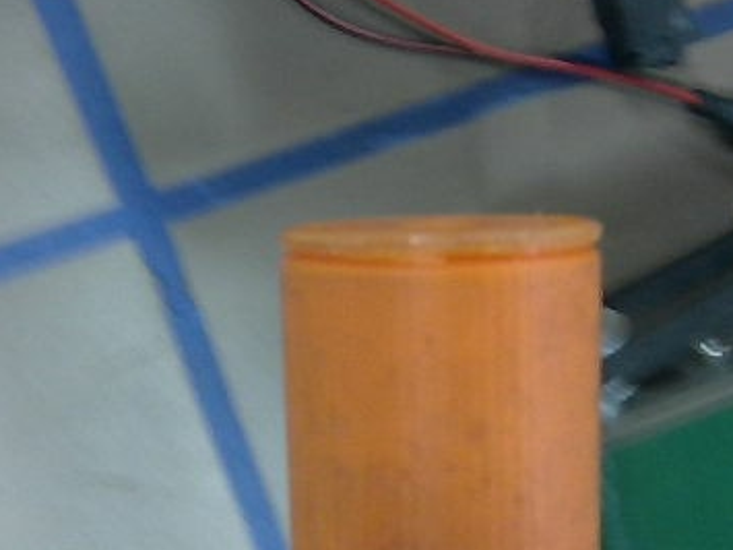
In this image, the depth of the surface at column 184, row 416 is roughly 285 mm.
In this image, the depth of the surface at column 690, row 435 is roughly 228 mm.
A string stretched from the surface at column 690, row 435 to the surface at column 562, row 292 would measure 121 mm.
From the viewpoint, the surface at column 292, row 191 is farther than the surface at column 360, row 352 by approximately 146 mm.
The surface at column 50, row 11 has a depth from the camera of 247 mm.
